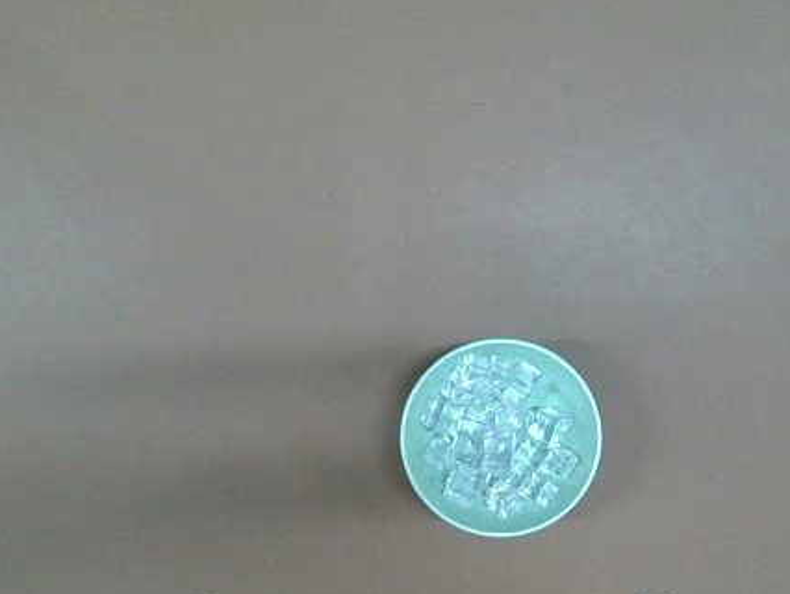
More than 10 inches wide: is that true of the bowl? No
